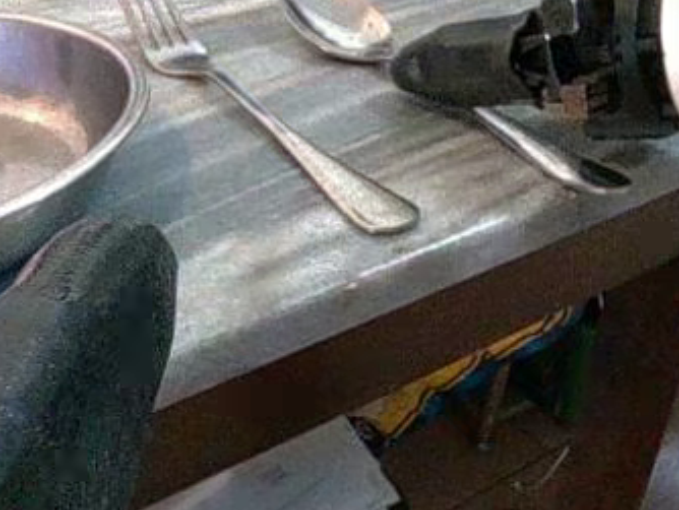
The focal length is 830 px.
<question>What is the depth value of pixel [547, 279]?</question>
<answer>About 28.7 cm.</answer>
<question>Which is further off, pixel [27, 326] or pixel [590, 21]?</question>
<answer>Pixel [590, 21].</answer>
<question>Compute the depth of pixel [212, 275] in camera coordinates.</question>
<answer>About 22.7 cm.</answer>
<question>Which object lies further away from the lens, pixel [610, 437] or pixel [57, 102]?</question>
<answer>Pixel [610, 437].</answer>
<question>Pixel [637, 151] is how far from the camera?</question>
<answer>About 28.2 cm.</answer>
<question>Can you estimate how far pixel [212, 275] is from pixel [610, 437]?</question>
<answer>About 36.6 cm.</answer>
